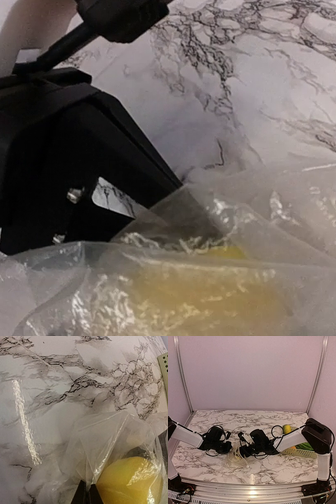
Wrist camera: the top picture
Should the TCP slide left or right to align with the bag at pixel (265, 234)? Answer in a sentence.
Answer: To reach the bag at pixel (265, 234), the hand has to go right.
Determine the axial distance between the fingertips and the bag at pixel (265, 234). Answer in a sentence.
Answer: The axial distance from the jaws to the bag at pixel (265, 234) is 32 millimeters.
